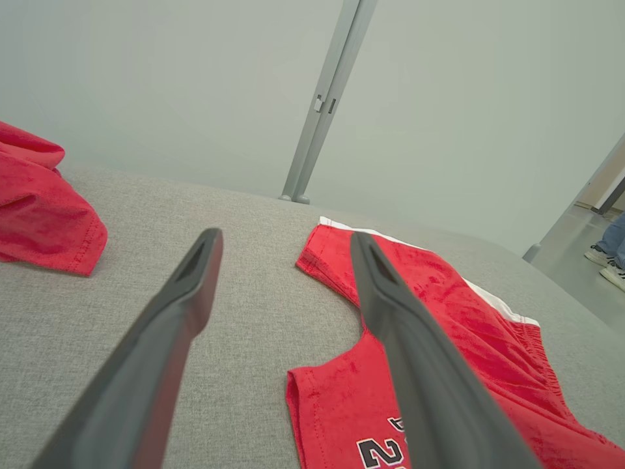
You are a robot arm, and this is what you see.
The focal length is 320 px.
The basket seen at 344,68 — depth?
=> I can't find the basket in this picture.
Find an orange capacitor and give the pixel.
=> I don't see the orange capacitor anywhere in the frame.
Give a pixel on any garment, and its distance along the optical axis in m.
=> 483,338, 0.337 meters
